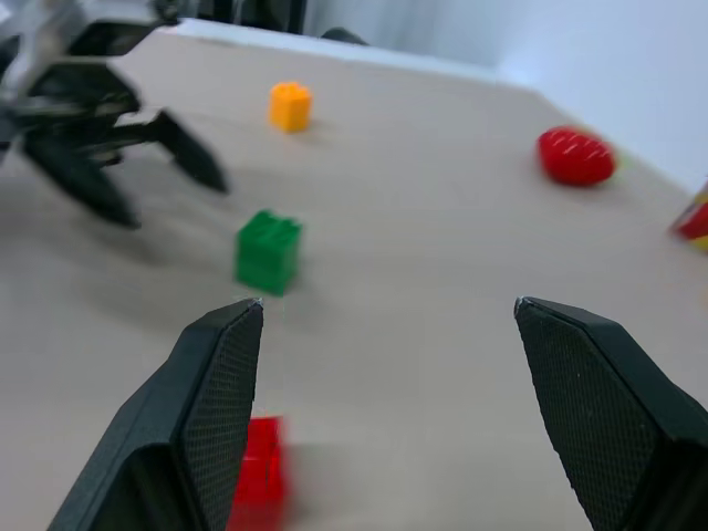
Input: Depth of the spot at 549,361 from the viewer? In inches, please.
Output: 3 inches
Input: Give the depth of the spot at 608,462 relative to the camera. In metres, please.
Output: 0.07 metres
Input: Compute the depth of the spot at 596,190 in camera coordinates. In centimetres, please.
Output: 52 centimetres
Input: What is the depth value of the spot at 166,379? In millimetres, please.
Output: 66 millimetres
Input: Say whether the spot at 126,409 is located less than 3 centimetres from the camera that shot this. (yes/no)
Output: no
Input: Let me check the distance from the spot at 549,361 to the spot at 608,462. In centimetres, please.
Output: 2 centimetres
